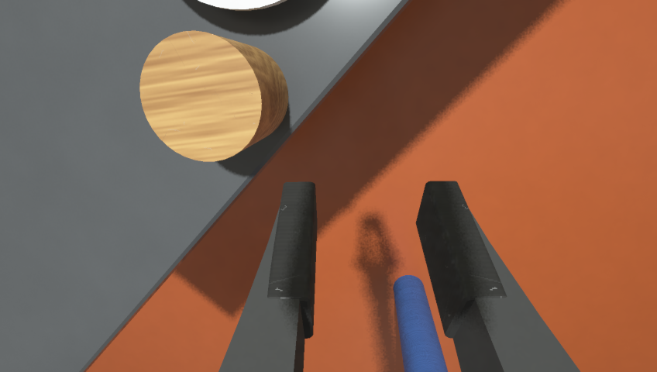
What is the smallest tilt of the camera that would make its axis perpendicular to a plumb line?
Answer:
about 71 degrees
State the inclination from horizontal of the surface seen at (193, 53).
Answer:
about 0 degrees
